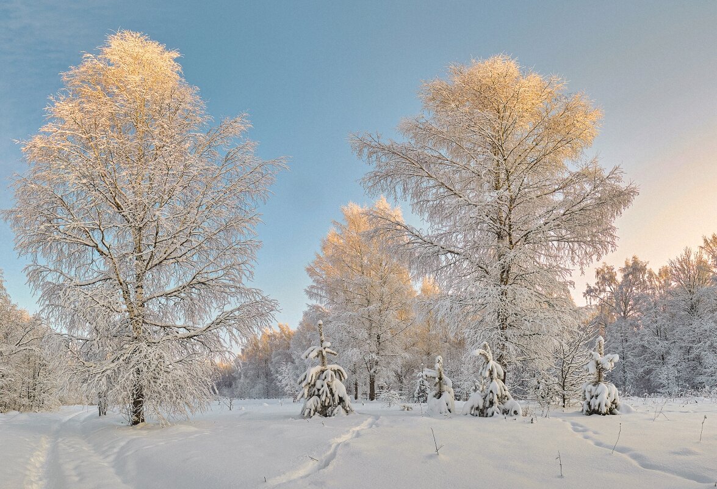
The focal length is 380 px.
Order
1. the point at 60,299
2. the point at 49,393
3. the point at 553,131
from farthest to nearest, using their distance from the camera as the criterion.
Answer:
the point at 49,393, the point at 553,131, the point at 60,299

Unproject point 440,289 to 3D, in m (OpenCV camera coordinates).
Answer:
(2.04, 1.11, 9.32)

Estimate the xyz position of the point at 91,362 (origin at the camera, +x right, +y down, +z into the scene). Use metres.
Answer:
(-5.49, 2.43, 7.75)

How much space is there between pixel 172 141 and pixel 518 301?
8.80 meters

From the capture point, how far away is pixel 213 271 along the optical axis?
9.05 metres

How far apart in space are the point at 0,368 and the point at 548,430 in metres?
20.7

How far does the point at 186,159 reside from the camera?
8.89 meters

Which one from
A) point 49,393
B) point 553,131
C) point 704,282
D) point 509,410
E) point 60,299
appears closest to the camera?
point 509,410

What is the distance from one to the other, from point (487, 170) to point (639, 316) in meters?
25.1

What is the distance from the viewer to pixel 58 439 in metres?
7.96

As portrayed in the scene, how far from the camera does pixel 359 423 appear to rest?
622 cm

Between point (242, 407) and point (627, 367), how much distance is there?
25.3m

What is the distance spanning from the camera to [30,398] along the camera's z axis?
66.0ft

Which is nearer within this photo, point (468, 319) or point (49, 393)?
point (468, 319)

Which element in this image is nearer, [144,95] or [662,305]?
[144,95]

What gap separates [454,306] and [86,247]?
841 cm

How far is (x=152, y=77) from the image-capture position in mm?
9828

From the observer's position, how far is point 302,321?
2861cm

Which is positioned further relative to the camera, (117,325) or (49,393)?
(49,393)

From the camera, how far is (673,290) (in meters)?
24.7

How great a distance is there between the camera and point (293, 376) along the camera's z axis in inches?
1142

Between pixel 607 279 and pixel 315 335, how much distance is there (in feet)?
75.7

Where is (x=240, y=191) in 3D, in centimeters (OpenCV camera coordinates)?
(-298, -135, 953)
